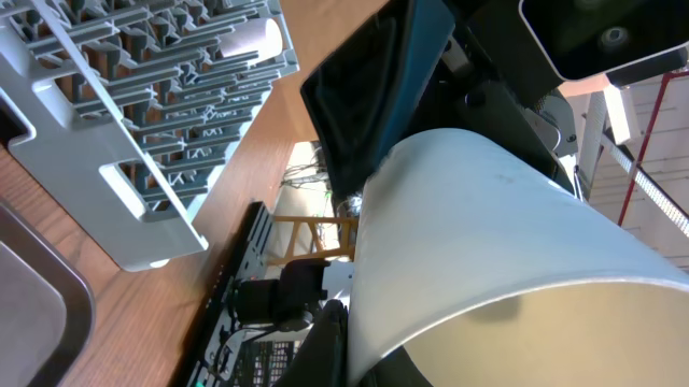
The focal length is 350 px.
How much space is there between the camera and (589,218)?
76 millimetres

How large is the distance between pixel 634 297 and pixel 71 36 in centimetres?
36.9

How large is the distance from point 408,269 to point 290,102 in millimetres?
884

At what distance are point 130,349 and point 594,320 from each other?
0.403 m

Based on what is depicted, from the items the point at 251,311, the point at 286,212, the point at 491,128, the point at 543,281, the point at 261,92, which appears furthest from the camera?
the point at 286,212

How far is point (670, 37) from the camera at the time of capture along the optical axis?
0.374 ft

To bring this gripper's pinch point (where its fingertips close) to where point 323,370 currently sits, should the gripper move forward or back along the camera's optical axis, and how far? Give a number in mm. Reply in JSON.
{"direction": "back", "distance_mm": 34}

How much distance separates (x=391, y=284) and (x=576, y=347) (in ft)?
0.266

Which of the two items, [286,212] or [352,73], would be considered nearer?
[352,73]

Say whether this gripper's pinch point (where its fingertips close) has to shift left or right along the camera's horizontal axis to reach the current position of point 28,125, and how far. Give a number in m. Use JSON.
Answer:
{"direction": "left", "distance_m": 0.233}

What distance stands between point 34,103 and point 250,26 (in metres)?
0.364

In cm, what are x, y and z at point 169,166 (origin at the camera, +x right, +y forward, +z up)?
(-21.4, 42.0, 3.4)

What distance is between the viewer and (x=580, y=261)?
0.063 meters

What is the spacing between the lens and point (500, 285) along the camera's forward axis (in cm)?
6.3

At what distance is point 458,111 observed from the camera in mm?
154

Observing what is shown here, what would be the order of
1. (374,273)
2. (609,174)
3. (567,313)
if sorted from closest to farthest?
(374,273) < (567,313) < (609,174)

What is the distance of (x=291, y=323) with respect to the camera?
45.4 cm

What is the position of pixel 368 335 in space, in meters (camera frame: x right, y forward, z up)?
(0.004, 0.069, -0.028)

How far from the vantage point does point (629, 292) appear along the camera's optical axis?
98mm

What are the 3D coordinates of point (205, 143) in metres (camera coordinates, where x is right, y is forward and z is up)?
(-0.186, 0.458, 0.067)

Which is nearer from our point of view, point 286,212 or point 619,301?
point 619,301

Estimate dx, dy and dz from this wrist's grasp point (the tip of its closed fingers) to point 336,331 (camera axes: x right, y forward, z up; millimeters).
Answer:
(-1, -21, 4)

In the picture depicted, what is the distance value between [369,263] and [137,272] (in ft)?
1.222

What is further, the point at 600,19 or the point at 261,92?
the point at 261,92

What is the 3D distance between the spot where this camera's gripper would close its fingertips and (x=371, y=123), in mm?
54

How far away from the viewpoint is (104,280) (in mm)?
334

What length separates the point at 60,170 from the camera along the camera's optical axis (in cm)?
27.9
